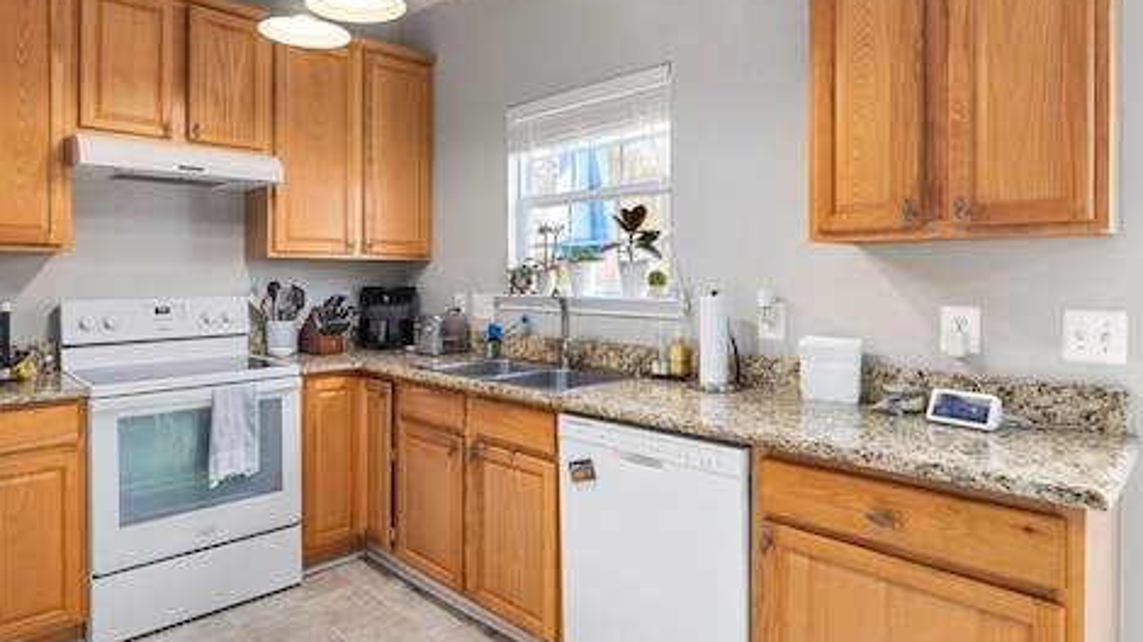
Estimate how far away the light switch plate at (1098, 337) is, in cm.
169.9
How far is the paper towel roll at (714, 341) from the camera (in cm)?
226.8
